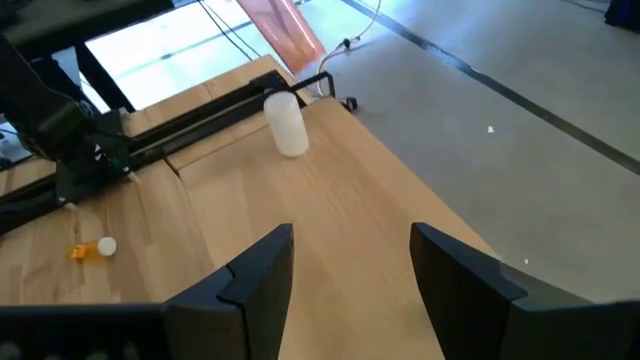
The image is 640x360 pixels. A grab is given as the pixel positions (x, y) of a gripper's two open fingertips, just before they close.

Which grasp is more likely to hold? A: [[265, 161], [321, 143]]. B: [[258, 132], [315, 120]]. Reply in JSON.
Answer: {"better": "B", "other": "misses"}

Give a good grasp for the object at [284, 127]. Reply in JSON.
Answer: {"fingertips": [[261, 133], [312, 117]]}

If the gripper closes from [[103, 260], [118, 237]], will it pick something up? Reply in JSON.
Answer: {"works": true}

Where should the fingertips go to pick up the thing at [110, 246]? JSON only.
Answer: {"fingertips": [[102, 259], [117, 237]]}

